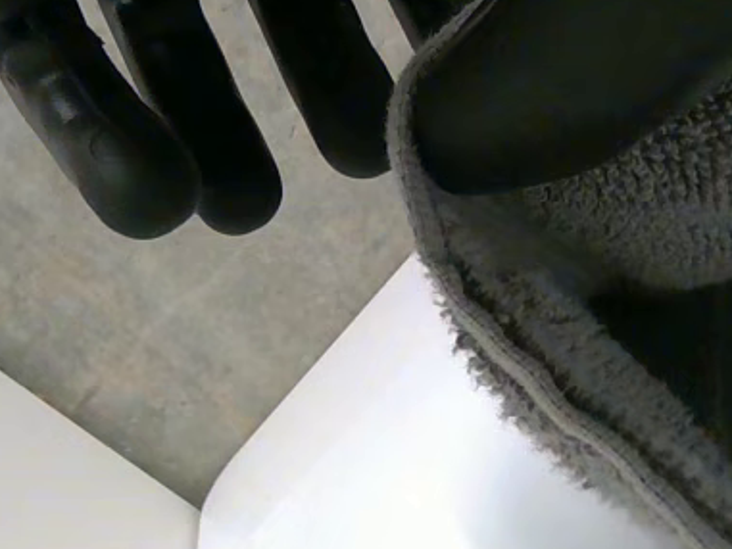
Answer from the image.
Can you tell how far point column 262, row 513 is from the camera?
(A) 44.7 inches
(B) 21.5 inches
B
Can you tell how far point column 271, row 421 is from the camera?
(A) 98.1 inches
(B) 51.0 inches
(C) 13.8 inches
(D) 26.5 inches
D
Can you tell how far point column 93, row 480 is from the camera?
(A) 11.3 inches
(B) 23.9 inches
B
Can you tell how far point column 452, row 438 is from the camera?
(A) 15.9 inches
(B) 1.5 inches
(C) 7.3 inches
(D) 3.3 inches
A
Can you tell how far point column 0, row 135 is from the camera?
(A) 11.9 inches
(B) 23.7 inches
B
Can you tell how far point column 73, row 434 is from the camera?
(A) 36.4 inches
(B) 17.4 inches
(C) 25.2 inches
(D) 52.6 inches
C
